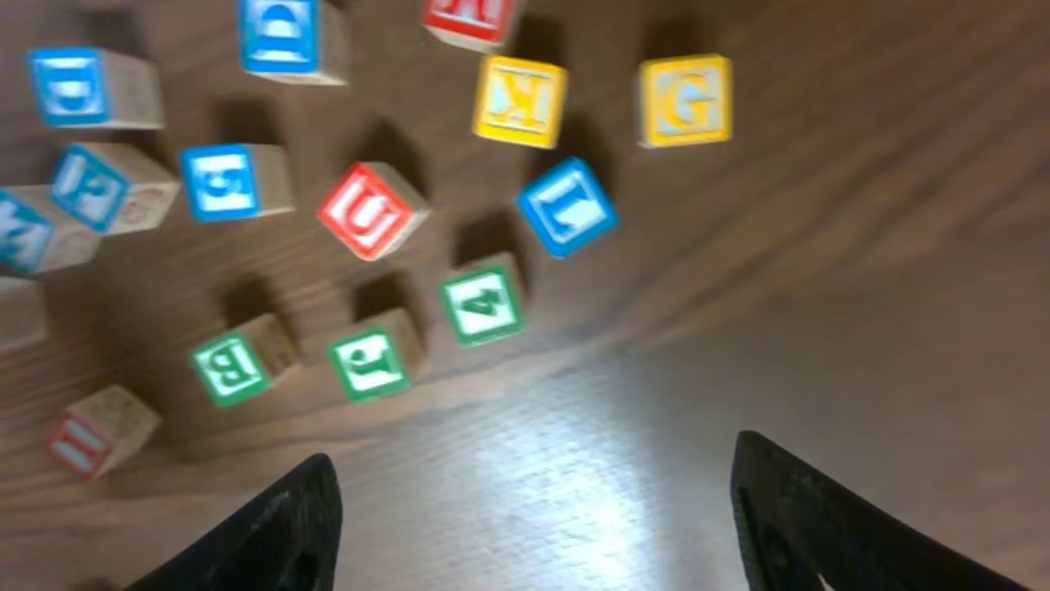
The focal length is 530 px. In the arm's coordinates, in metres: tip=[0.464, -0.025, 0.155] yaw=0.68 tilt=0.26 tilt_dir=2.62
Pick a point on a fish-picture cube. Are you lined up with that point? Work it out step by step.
Fish-picture cube: pixel (95, 87)
Going straight down, the gripper lands at: (554, 304)
Offset right in the picture ≈ -0.189 m
Offset up in the picture ≈ 0.095 m
Picture right, in the arm's axes = (cos(yaw), sin(yaw)) = (cos(0.68), sin(0.68)) = (0.778, 0.629)
Picture up, in the arm's axes = (-sin(yaw), cos(yaw)) = (-0.629, 0.778)
Move = offset right · picture right + offset up · picture up = -0.189 · (0.778, 0.629) + 0.095 · (-0.629, 0.778) = (-0.207, -0.045) m
New position = tip + move = (0.464, -0.025) + (-0.207, -0.045) = (0.257, -0.070) m
Distance to move = √((-0.207)² + (-0.045)²) = 0.212 m
Lined up (within 0.02 m)? 0.212 ≥ 0.02, so no
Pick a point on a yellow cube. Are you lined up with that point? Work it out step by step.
Yellow cube: pixel (522, 84)
Going straight down, the gripper lands at: (554, 304)
Offset right in the picture ≈ -0.012 m
Offset up in the picture ≈ 0.092 m
Picture right, in the arm's axes = (cos(yaw), sin(yaw)) = (cos(0.68), sin(0.68)) = (0.778, 0.629)
Picture up, in the arm's axes = (-sin(yaw), cos(yaw)) = (-0.629, 0.778)
Move = offset right · picture right + offset up · picture up = -0.012 · (0.778, 0.629) + 0.092 · (-0.629, 0.778) = (-0.067, 0.064) m
New position = tip + move = (0.464, -0.025) + (-0.067, 0.064) = (0.397, 0.039) m
Distance to move = √((-0.067)² + 0.064²) = 0.093 m
Lined up (within 0.02 m)? 0.093 ≥ 0.02, so no
